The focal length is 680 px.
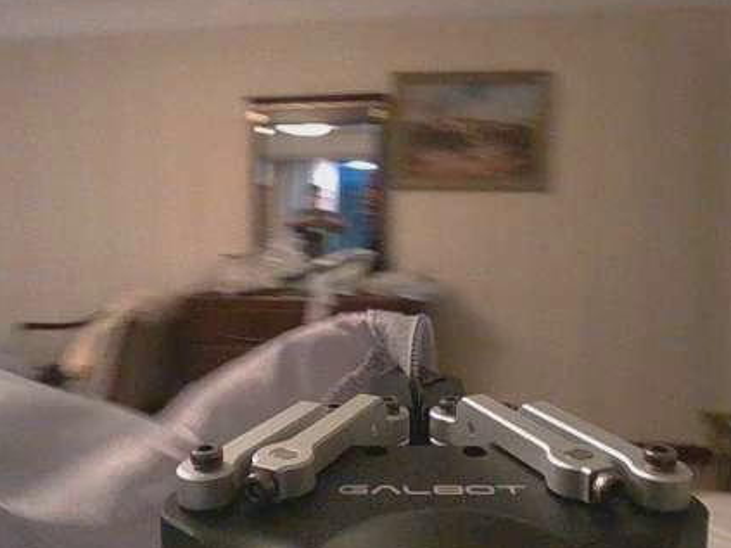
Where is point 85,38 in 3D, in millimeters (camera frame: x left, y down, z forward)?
(1617, -1360, 3836)

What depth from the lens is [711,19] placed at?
10.736ft

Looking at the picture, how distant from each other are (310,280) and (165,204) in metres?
1.135

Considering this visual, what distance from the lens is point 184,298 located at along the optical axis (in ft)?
10.965

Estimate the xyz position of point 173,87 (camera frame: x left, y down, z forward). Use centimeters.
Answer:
(108.4, -105.8, 377.7)

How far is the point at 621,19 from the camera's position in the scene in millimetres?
3342

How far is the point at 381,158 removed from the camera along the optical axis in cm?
357.2

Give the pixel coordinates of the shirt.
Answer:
(6,453)

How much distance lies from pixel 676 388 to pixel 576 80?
1669 mm

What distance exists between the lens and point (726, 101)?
330.2cm

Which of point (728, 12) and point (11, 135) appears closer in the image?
point (728, 12)

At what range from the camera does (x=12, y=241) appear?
4.040m

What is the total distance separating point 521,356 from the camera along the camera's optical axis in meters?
3.604

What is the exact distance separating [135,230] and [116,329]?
36.56 inches

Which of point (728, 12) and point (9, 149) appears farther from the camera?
point (9, 149)

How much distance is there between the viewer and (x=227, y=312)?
330.6 centimetres

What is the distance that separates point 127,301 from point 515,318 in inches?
77.43
